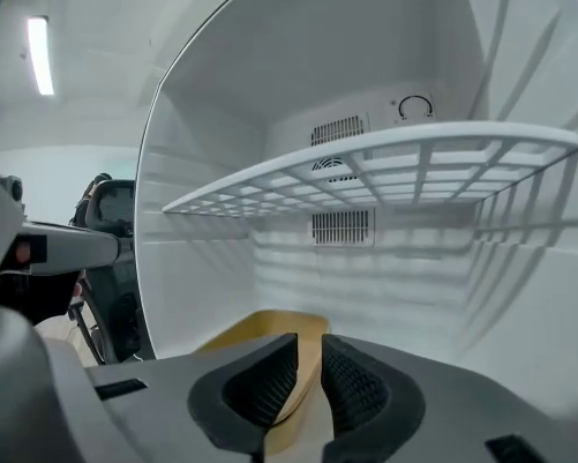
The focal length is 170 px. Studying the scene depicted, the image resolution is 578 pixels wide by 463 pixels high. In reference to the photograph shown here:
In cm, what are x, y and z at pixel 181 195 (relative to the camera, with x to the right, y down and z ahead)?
(-15.9, -5.5, 24.2)

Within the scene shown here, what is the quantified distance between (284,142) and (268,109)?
0.222 ft

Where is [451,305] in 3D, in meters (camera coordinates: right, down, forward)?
(0.194, 0.085, 0.145)

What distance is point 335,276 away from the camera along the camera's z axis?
0.248 meters

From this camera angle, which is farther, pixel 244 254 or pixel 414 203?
pixel 244 254

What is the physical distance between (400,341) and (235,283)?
0.288 metres

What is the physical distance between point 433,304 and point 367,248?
11.3cm

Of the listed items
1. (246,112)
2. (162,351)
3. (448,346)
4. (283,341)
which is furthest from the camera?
(246,112)

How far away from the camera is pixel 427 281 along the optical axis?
0.168 m

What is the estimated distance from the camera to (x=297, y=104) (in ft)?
0.888

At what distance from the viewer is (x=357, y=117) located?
0.229 meters

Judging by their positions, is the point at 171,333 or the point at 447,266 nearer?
the point at 447,266

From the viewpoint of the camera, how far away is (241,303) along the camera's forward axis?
31.6 centimetres

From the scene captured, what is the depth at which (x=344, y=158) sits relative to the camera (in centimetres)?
7.7

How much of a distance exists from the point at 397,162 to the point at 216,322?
33.1cm

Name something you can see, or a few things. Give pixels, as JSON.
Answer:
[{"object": "wire shelf", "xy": [400, 161]}, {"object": "container", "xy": [268, 326]}]

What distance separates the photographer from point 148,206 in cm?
20.6

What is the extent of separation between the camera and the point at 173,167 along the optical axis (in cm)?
23.0
